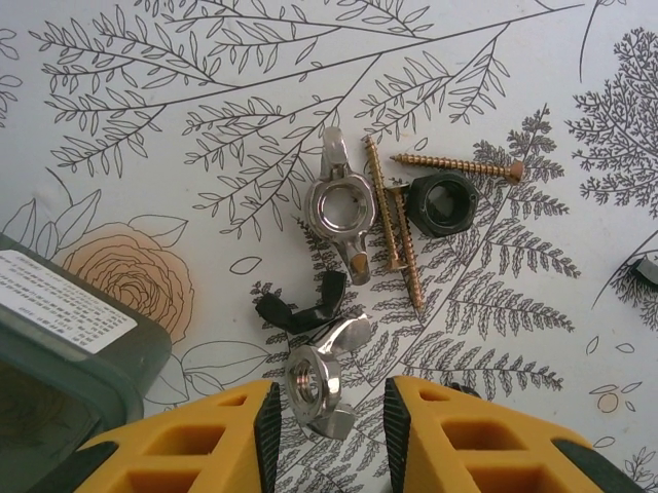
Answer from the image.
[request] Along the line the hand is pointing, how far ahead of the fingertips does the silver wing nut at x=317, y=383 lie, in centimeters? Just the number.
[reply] 2
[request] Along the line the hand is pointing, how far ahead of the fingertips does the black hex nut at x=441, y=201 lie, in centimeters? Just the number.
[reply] 5
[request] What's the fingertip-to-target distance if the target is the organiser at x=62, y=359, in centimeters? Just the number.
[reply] 6
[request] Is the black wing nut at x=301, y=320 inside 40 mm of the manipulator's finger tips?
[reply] Yep.
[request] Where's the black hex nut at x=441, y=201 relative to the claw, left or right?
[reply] right
